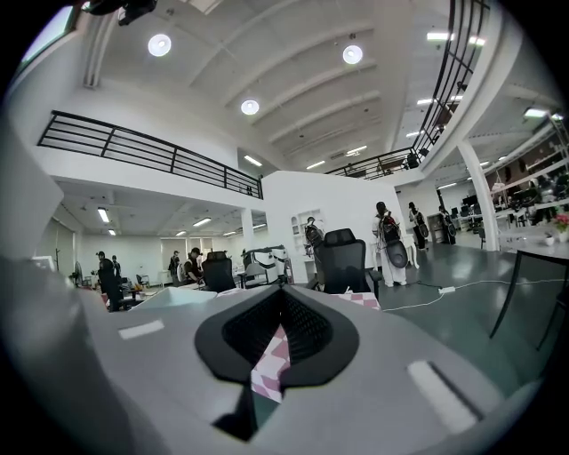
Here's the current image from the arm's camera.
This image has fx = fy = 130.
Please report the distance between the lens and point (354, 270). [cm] 127.4 cm
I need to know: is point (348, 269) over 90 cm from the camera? Yes
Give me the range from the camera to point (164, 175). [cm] 220.6 cm
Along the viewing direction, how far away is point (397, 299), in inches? 58.2 in
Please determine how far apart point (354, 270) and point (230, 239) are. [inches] 310.6 in
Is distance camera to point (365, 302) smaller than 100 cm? Yes
